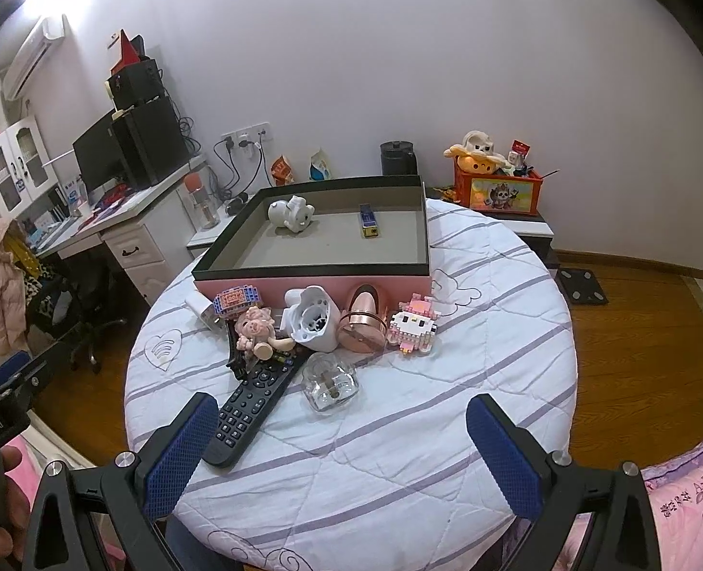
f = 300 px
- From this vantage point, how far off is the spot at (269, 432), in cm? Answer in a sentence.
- In camera coordinates, the spot at (269, 432) has a depth of 22.4 centimetres.
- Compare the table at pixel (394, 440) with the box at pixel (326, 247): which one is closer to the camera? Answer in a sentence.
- Of the table at pixel (394, 440) and the box at pixel (326, 247), the camera is closer to the table.
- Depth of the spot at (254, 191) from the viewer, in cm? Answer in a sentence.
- The spot at (254, 191) appears at a camera distance of 136.3 centimetres.
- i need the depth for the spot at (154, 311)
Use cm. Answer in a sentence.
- In this image, the depth of the spot at (154, 311) is roughly 37.7 centimetres.
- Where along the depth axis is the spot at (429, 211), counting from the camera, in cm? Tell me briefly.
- The spot at (429, 211) is at a depth of 45.9 centimetres.
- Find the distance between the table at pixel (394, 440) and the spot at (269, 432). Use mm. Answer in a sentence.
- A straight line from the table at pixel (394, 440) to the spot at (269, 432) would be 106 millimetres long.
